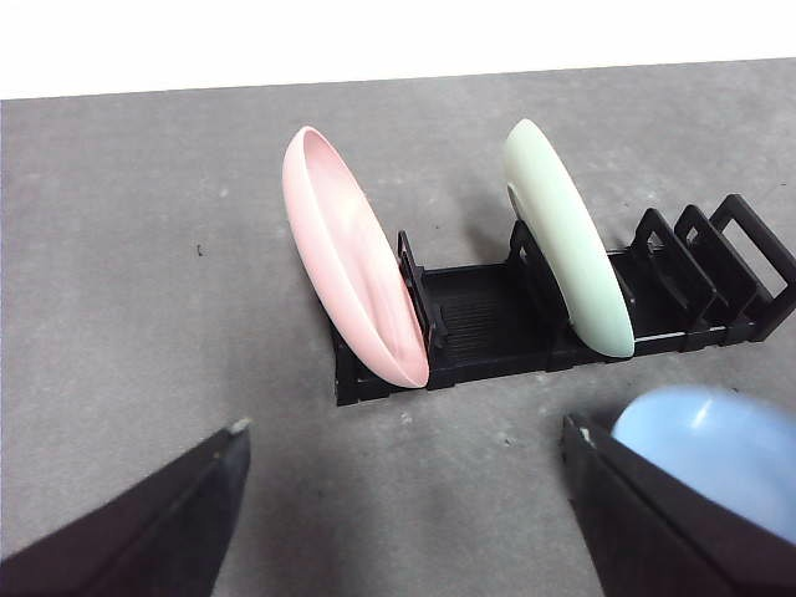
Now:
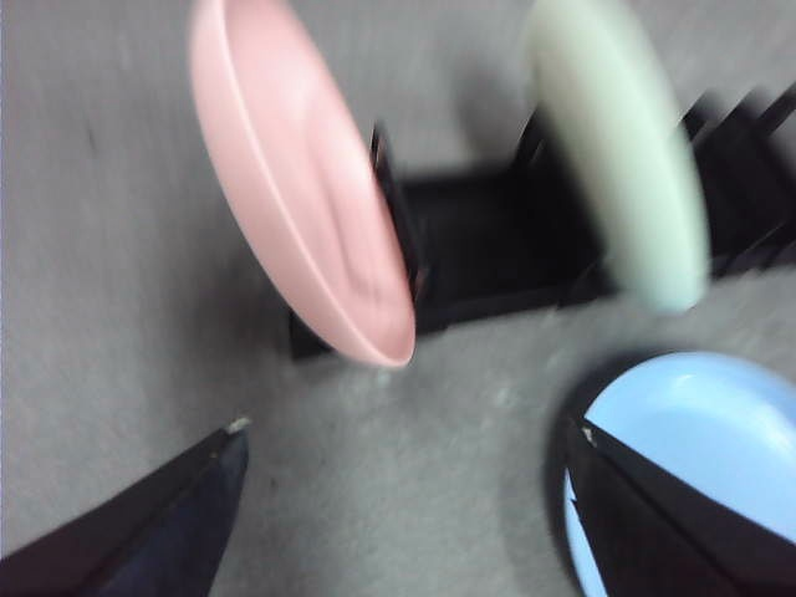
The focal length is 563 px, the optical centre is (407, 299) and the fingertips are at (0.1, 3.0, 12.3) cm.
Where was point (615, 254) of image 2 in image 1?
[572, 317]
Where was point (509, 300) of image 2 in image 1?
[505, 362]
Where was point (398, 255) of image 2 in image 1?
[416, 324]
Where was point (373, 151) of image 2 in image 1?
[398, 251]
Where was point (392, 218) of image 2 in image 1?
[412, 298]
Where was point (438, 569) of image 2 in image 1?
[449, 565]
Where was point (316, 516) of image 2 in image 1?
[351, 520]
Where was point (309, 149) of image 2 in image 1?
[353, 251]
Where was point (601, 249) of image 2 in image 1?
[565, 317]
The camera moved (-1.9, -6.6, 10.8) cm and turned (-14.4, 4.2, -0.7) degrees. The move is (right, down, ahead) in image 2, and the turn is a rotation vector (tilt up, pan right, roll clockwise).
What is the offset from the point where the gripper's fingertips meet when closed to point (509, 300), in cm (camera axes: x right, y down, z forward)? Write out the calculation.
Same point in image 1: (505, 362)
Lens distortion: small
With the camera's turn undone = (505, 362) rotated by (14.4, -4.2, 0.7) degrees = (463, 221)
Parallax in y = 221 - 300 = -79 px
Pixels from centre = 221 - 299 = -78 px
Depth = (focal length * move down - pixels from centre * move ahead) / parallax = (563 * (-6.6) - (-78) * 10.8) / (-79) = (-3715.8 - (-842.4)) / (-79) = -2873.4 / (-79) = 36.4 cm
Right of the camera = (x - centre x) * depth / focal length = (509 - 407) * 36.4 / 563 = 6.6 cm
Down from the camera = (y - centre y) * depth / focal length = (300 - 299) * 36.4 / 563 = 0.1 cm
From the fingertips = (right, down, depth) - fingertips = (6.6, 0.1, 36.4) - (0.1, 3.0, 12.3) = (6.5, -2.9, 24.1) cm
Between the fingers? no
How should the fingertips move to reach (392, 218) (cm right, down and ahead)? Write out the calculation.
Same point in image 1: (412, 298)
Lens distortion: small
With the camera's turn undone = (412, 298) rotated by (14.4, -4.2, 0.7) degrees = (371, 153)
Parallax in y = 153 - 218 = -65 px
Pixels from centre = 153 - 299 = -146 px
Depth = (focal length * move down - pixels from centre * move ahead) / parallax = (563 * (-6.6) - (-146) * 10.8) / (-65) = (-3715.8 - (-1576.8)) / (-65) = -2139 / (-65) = 32.9 cm
Right of the camera = (x - centre x) * depth / focal length = (392 - 407) * 32.9 / 563 = -0.9 cm
Down from the camera = (y - centre y) * depth / focal length = (218 - 299) * 32.9 / 563 = -4.7 cm
From the fingertips = (right, down, depth) - fingertips = (-0.9, -4.7, 32.9) - (0.1, 3.0, 12.3) = (-1.0, -7.7, 20.6) cm
Between the fingers? no
